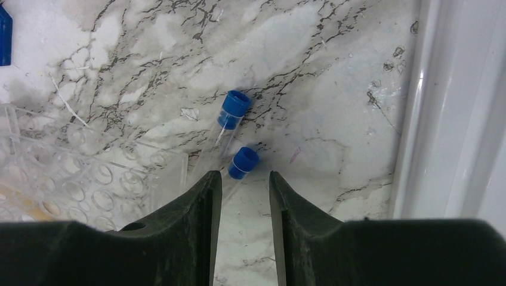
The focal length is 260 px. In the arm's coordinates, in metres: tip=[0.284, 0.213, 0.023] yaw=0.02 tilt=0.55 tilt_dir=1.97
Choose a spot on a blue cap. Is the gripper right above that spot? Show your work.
Blue cap: pixel (244, 161)
Going straight down, the gripper lands at: (245, 176)
Offset right in the picture ≈ -0.001 m
Offset up in the picture ≈ 0.011 m
Picture right, in the arm's axes = (cos(yaw), sin(yaw)) = (cos(0.02), sin(0.02)) = (1.000, 0.020)
Picture up, in the arm's axes = (-sin(yaw), cos(yaw)) = (-0.020, 1.000)
Move = offset right × picture right + offset up × picture up = -0.001 × (1.000, 0.020) + 0.011 × (-0.020, 1.000) = (-0.001, 0.011) m
Goal = tip + move = (0.284, 0.213) + (-0.001, 0.011) = (0.283, 0.224) m
Length of the move = √((-0.001)² + 0.011²) = 0.011 m
Lined up (within 0.02 m)? 0.011 < 0.02, so yes
